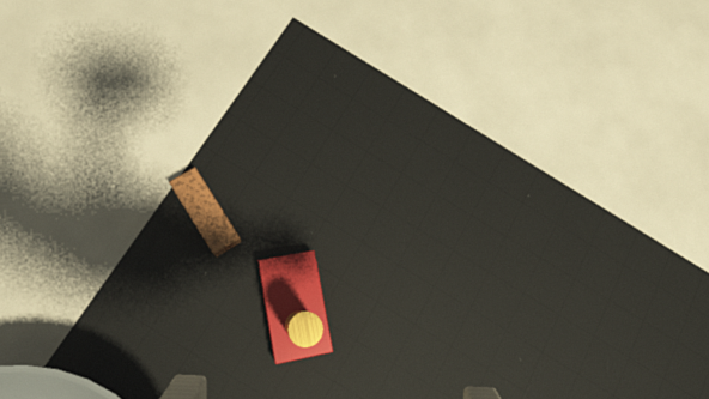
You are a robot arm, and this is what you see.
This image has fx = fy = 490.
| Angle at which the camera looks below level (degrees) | 74 |
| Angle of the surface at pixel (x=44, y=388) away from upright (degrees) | 33 |
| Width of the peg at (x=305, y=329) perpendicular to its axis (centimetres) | 1.7 |
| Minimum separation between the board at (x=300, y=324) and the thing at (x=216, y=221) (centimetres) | 1.8 |
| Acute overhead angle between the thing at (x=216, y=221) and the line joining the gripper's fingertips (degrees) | 54 |
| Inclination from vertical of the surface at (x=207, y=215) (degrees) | 90 |
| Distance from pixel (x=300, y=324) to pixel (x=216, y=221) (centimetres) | 9.2 |
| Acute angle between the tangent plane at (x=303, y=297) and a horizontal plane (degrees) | 0 |
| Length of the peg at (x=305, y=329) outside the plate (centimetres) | 5.1 |
